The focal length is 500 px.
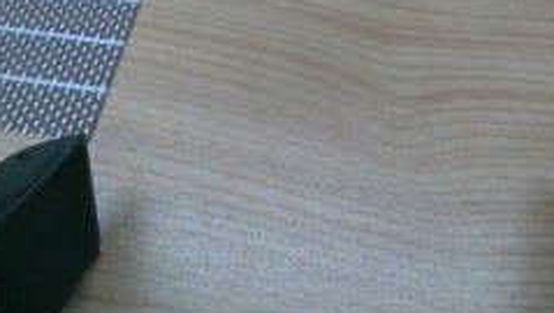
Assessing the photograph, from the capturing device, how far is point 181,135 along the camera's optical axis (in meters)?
0.108

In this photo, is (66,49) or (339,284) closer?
(339,284)

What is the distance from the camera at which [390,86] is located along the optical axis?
11.1 cm

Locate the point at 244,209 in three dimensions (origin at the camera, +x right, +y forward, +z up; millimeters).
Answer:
(-6, 101, -10)

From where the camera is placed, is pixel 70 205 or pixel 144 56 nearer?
pixel 70 205

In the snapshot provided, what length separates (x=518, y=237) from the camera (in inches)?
3.84

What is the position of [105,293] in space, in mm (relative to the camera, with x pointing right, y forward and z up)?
(-32, 96, -25)

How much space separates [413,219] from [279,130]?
3.3 centimetres

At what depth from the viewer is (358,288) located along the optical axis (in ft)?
0.311

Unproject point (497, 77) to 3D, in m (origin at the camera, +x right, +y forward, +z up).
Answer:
(0.050, 0.111, 0.018)

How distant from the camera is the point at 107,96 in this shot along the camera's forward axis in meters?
0.112

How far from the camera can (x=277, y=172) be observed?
0.104 meters

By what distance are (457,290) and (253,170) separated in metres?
0.045

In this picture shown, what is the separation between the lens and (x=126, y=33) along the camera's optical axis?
0.118 meters

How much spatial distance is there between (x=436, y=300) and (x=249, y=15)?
0.075 m

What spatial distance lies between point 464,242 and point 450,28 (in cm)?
5.1

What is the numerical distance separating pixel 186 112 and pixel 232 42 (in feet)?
0.067

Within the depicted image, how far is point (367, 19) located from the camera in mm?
118

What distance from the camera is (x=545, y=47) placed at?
114 millimetres

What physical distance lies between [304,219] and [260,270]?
0.042 ft
